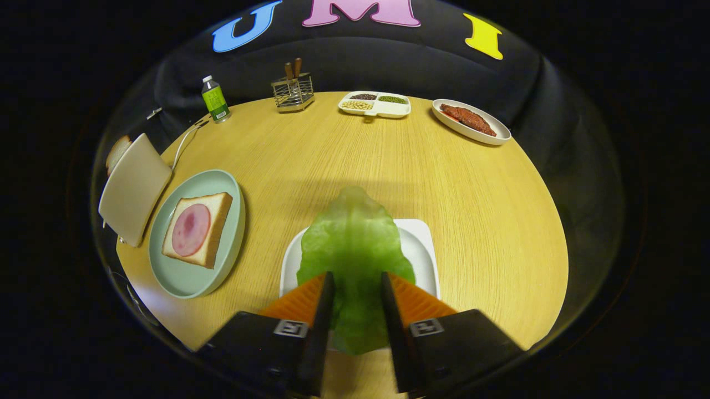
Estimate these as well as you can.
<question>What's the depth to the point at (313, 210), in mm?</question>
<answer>195 millimetres</answer>
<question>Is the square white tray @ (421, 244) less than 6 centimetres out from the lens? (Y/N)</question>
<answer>N</answer>
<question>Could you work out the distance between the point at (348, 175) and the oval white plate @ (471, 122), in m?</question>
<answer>0.31 metres</answer>
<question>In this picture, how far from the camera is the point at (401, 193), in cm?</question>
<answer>21 centimetres</answer>
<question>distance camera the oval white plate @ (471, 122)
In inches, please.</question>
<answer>12 inches</answer>
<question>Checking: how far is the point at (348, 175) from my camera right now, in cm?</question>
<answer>23 centimetres</answer>
